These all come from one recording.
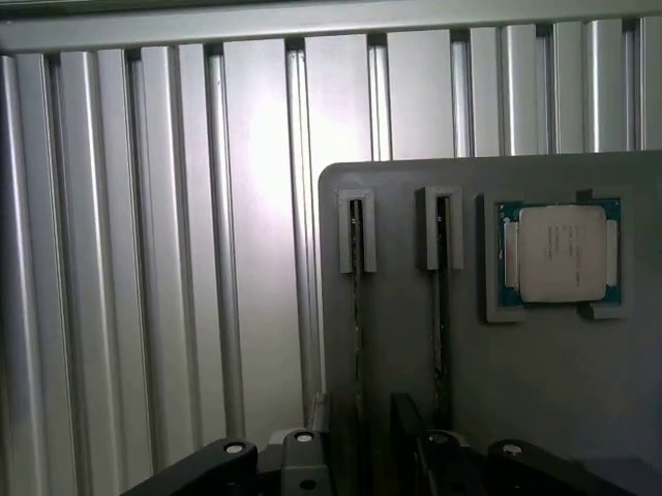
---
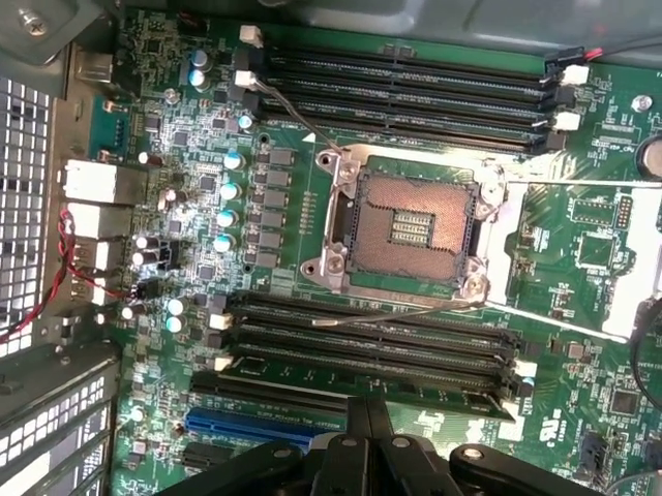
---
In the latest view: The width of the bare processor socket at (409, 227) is 5.7 cm.
